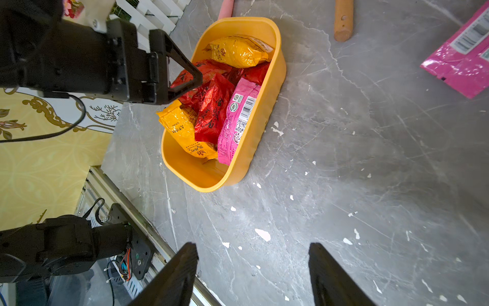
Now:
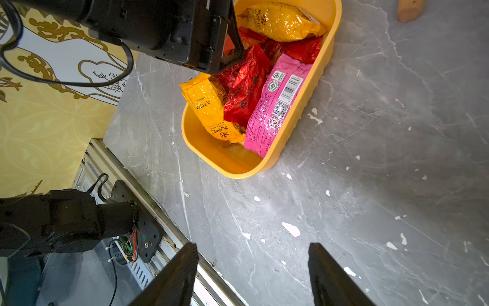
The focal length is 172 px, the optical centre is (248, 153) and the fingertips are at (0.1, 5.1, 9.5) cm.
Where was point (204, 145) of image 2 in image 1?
[183, 164]
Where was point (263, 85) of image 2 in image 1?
[227, 107]
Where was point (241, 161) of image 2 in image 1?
[217, 175]
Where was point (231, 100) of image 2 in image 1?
[200, 123]
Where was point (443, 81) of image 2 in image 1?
[376, 89]
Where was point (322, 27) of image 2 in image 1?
[270, 54]
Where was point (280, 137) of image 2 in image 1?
[240, 151]
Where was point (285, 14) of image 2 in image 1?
[238, 46]
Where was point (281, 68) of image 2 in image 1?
[239, 91]
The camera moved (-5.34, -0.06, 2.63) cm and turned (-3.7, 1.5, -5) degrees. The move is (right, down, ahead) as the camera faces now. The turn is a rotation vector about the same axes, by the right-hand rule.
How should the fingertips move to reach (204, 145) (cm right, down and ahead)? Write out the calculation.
Same point in image 1: (183, 164)
Lens distortion: small
With the camera's turn undone = (183, 164) rotated by (3.7, -1.5, 5) degrees = (178, 147)
Parallax in x = 178 − 204 = -26 px
Pixels from centre = 178 − 248 = -70 px
Depth = (focal length × move right − pixels from centre × move ahead) ÷ parallax = (172 × (-5.34) − (-70) × 2.63) ÷ (-26) = (-918.48 − (-184.1)) ÷ (-26) = -734.38 ÷ (-26) = 28.2 cm
Right of the camera = (x − centre x) × depth ÷ focal length = (204 − 248) × 28.2 ÷ 172 = -7.2 cm
Down from the camera = (y − centre y) × depth ÷ focal length = (145 − 153) × 28.2 ÷ 172 = -1.3 cm
Offset = (right, down, depth) − fingertips = (-7.2, -1.3, 28.2) − (0.1, 5.1, 9.5) = (-7.3, -6.4, 18.7) cm
Between the fingers? no
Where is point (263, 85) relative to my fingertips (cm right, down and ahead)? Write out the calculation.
Same point in image 1: (227, 107)
Lens distortion: small
With the camera's turn undone = (227, 107) rotated by (3.7, -1.5, 5) degrees = (227, 93)
Parallax in x = 227 − 263 = -36 px
Pixels from centre = 227 − 248 = -21 px
Depth = (focal length × move right − pixels from centre × move ahead) ÷ parallax = (172 × (-5.34) − (-21) × 2.63) ÷ (-36) = (-918.48 − (-55.23)) ÷ (-36) = -863.25 ÷ (-36) = 24.0 cm
Right of the camera ≈ 2.1 cm
Down from the camera ≈ -8.9 cm
Offset = (right, down, depth) − fingertips = (2.1, -8.9, 24.0) − (0.1, 5.1, 9.5) = (2.0, -14.0, 14.5) cm
Between the fingers? no
